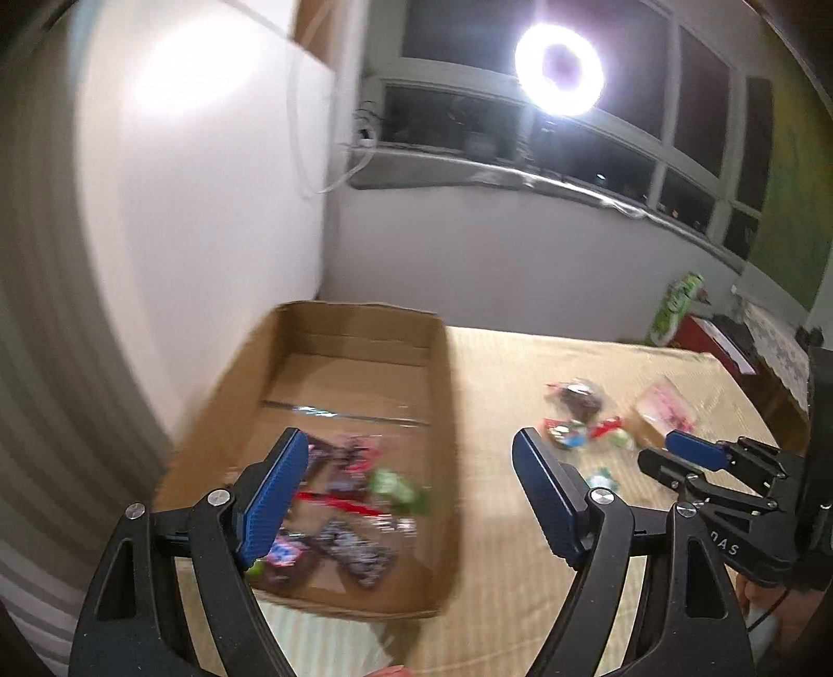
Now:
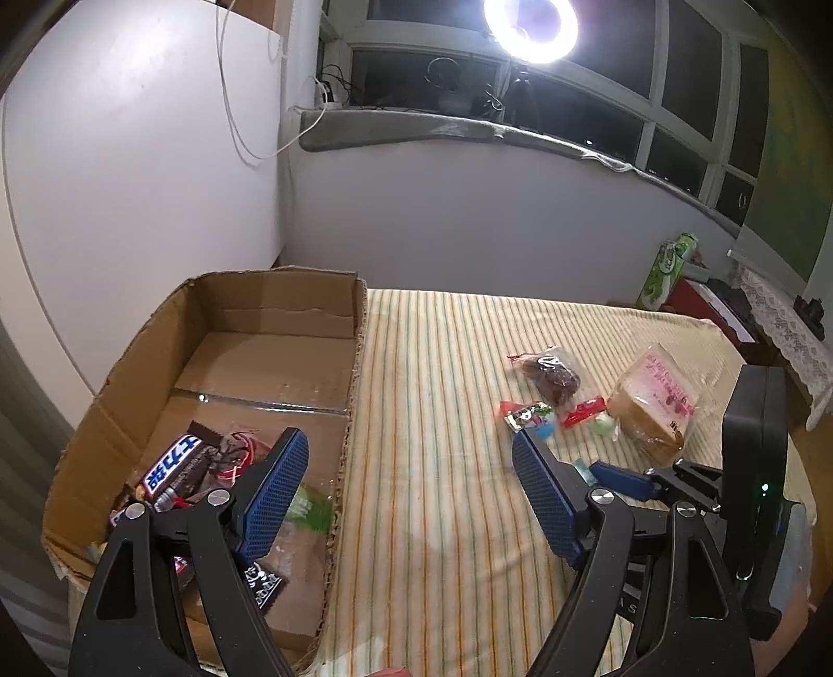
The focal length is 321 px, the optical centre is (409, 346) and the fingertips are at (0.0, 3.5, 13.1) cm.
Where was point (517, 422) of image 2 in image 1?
[557, 434]
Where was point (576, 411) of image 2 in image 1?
[598, 427]
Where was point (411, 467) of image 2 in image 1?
[480, 467]
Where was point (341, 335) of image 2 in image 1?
[415, 362]
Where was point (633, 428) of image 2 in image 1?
[644, 441]
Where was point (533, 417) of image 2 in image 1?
[569, 430]
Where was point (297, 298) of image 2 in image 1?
[381, 329]
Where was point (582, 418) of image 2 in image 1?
[604, 432]
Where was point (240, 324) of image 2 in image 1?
[323, 348]
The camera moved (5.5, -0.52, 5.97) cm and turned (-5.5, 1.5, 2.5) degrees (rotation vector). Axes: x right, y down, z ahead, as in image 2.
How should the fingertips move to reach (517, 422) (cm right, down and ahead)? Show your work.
In image 1: (557, 434)
Lens distortion: too large to triangulate
Depth by eye ≈ 20.4 cm
Right of the camera ≈ 7.3 cm
Down from the camera ≈ 5.1 cm
Offset = (right, down, depth) − fingertips = (7.3, 5.1, 20.4) − (0.0, 3.5, 13.1) = (7.3, 1.6, 7.3) cm
Would the fingertips close on that exact spot? no
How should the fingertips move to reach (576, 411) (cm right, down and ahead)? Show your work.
In image 1: (598, 427)
Lens distortion: too large to triangulate
Depth by eye ≈ 21.7 cm
Right of the camera ≈ 12.6 cm
Down from the camera ≈ 5.0 cm
Offset = (right, down, depth) − fingertips = (12.6, 5.0, 21.7) − (0.0, 3.5, 13.1) = (12.6, 1.5, 8.6) cm
Would the fingertips close on that exact spot? no
